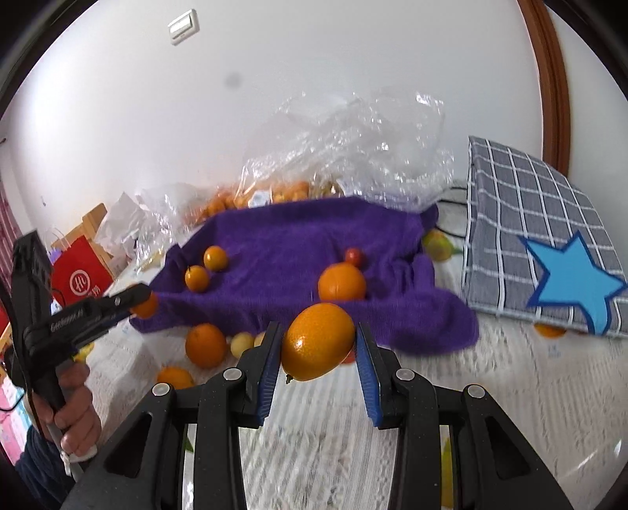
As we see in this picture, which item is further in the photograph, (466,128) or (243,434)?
(466,128)

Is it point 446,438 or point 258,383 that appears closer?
point 258,383

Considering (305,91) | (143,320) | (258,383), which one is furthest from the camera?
(305,91)

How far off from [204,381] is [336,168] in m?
0.360

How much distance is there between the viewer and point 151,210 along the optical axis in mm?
399

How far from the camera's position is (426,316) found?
0.160 meters

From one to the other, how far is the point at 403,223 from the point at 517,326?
0.178 meters

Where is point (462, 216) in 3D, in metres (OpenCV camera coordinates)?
(0.208, -0.073, 0.301)

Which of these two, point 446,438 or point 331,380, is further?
point 331,380

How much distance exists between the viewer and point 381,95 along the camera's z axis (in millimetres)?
233

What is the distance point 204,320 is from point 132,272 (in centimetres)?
32.3

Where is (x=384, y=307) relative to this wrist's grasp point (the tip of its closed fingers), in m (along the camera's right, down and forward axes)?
(0.047, -0.007, 0.040)

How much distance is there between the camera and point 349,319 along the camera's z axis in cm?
11.7

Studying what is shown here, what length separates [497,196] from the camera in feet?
0.790

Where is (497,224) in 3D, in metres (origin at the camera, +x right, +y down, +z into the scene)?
(0.213, -0.050, 0.227)

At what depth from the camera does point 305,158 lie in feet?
1.420

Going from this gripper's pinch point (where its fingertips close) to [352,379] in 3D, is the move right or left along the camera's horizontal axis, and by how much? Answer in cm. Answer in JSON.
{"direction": "right", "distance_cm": 2.5}

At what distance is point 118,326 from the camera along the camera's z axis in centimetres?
26.7

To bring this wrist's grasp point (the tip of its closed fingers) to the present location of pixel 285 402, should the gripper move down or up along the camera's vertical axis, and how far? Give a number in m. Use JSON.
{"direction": "down", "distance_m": 0.067}

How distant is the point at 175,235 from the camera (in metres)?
0.419

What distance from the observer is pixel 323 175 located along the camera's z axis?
40.7 cm

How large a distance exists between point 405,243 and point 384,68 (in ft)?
1.231

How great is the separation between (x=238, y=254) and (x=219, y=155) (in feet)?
1.135

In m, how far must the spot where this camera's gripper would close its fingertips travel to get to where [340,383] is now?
0.066

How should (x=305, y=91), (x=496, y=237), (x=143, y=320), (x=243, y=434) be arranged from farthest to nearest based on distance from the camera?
(x=305, y=91) > (x=143, y=320) > (x=496, y=237) > (x=243, y=434)

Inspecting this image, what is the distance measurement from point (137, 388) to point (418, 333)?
283 mm

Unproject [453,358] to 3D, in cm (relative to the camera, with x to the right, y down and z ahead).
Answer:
(10.5, 7.2, 15.7)
